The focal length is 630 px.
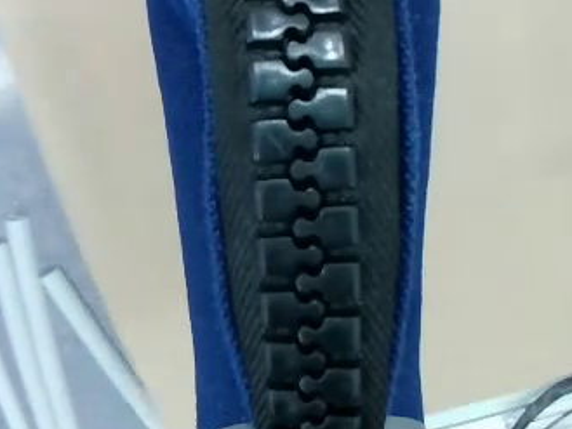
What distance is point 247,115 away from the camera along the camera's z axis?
0.076 meters

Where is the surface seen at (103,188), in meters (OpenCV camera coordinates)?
(-0.116, -0.016, 0.390)

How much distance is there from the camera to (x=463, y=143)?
380mm

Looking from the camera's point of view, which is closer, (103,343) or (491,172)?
(491,172)

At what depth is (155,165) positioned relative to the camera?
0.384 metres

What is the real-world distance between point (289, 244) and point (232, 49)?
0.025 meters

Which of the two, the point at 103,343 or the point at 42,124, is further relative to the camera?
the point at 103,343

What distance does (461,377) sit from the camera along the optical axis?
458 mm

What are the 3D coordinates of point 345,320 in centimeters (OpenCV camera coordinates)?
(0.8, 1.4, 8.1)

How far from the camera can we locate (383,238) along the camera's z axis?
80mm

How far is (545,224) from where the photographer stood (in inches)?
15.97

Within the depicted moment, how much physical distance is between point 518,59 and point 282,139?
0.327 m

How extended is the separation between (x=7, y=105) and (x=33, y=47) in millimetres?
1032

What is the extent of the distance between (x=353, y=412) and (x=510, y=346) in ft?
1.325

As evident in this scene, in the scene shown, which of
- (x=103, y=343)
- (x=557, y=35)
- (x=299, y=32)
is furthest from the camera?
(x=103, y=343)

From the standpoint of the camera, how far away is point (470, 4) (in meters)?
0.344

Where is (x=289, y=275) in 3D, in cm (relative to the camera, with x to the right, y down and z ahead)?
(0.0, 0.8, 8.0)

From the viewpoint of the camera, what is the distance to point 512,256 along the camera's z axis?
415mm

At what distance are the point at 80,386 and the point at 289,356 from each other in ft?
5.470

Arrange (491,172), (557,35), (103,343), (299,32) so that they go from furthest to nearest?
(103,343), (491,172), (557,35), (299,32)

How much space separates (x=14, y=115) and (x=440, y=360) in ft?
3.719

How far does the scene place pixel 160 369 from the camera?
1.482 ft

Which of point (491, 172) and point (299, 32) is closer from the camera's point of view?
point (299, 32)
